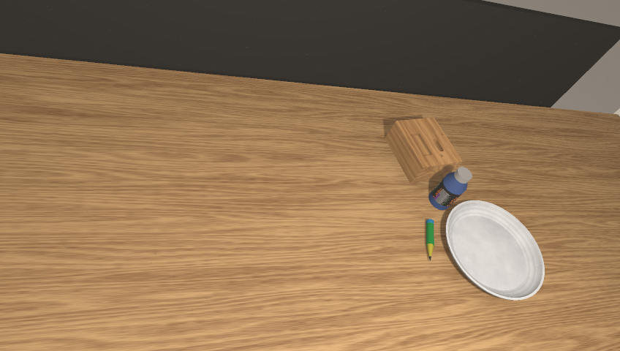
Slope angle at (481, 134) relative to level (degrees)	0
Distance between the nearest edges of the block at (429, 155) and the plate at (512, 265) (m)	0.074
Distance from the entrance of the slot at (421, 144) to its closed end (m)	0.007
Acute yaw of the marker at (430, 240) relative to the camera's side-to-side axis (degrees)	80
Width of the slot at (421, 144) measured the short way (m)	0.025
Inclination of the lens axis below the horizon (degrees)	50
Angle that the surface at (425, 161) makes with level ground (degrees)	1
